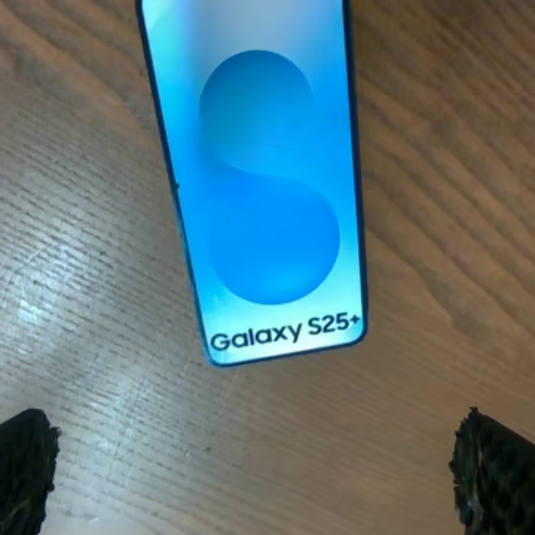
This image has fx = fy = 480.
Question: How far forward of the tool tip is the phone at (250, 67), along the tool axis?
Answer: Close to 119 mm.

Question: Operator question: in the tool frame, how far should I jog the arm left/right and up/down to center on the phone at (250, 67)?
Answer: It's 3 mm to the left and 61 mm up in the gripper's frame.

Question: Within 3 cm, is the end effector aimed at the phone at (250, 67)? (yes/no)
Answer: No

